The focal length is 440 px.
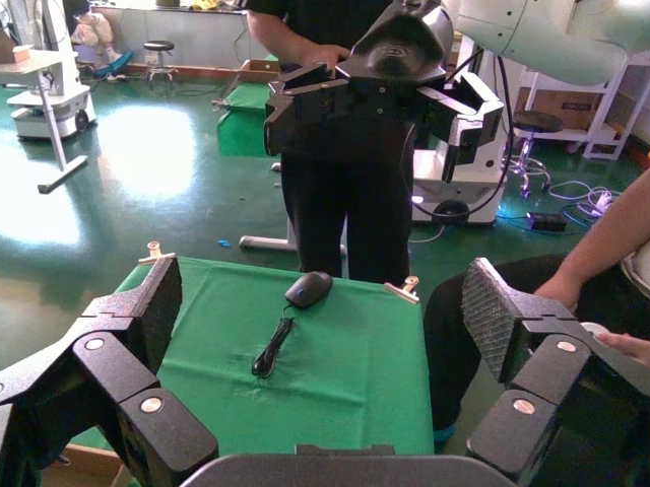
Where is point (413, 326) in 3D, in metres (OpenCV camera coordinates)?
(0.155, 0.147, 0.793)

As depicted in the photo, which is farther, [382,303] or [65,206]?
[65,206]

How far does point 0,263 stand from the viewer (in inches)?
80.94

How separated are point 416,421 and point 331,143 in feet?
2.166

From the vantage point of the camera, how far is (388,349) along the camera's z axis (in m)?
0.738

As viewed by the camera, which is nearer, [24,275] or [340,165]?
[340,165]

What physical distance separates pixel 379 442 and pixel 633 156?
13.347ft

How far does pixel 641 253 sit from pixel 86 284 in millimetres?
2045

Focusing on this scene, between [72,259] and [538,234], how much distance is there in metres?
2.552

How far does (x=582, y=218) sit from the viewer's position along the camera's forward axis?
282.6 cm

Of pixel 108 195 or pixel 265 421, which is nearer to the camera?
pixel 265 421

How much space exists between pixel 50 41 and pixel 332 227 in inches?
131.13

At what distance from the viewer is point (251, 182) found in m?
2.972

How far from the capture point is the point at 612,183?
3309mm

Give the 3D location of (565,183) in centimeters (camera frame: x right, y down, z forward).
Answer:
(169.6, -42.8, 324.5)

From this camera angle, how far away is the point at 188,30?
4753mm

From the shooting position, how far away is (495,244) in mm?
2509

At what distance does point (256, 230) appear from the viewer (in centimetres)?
248.3

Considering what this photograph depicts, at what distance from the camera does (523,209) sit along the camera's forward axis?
9.410 feet

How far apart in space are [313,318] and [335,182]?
0.462 metres

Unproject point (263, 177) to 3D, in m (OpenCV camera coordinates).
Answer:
(-0.433, -0.462, 3.064)

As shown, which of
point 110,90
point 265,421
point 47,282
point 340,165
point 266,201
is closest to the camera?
point 265,421

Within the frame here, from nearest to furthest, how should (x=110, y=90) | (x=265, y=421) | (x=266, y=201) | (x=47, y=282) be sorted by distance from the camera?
1. (x=265, y=421)
2. (x=47, y=282)
3. (x=266, y=201)
4. (x=110, y=90)
